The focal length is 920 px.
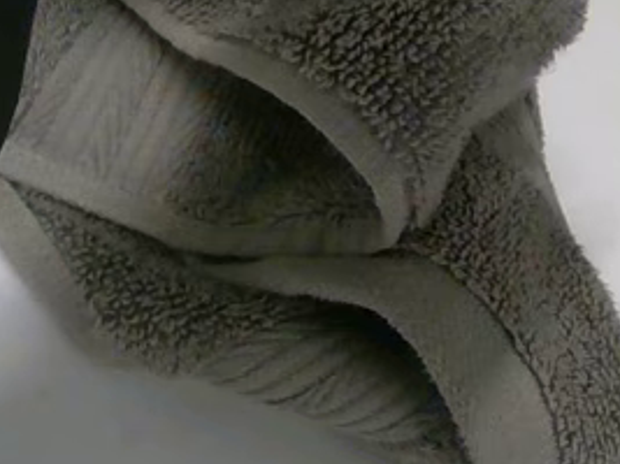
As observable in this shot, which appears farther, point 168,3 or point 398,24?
point 168,3

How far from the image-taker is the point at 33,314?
198mm

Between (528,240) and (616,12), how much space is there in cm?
29.5

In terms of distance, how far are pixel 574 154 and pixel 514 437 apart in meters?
0.185

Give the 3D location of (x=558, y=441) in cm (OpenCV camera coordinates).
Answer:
(5.0, 4.2, 18.2)

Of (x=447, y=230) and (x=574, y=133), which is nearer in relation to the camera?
(x=447, y=230)

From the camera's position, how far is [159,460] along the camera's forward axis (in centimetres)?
19.2

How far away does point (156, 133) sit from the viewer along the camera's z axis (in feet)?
0.729

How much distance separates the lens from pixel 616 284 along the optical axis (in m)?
0.301

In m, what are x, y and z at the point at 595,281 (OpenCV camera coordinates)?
(0.066, 0.012, 0.206)

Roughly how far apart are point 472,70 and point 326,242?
0.049 meters

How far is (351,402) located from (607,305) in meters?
0.061

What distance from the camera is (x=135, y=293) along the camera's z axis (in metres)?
0.194

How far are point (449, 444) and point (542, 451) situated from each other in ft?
0.071

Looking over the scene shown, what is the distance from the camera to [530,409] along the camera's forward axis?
0.587 feet

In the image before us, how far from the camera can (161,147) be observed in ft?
0.726

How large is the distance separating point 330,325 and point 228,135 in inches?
2.12

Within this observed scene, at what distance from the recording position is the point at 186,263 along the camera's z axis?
212 mm

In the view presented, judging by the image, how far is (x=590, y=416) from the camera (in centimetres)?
18.6

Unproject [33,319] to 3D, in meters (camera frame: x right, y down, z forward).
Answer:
(-0.055, 0.017, 0.197)

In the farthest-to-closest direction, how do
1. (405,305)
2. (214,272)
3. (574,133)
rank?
1. (574,133)
2. (214,272)
3. (405,305)

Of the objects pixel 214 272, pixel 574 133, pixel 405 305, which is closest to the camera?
pixel 405 305
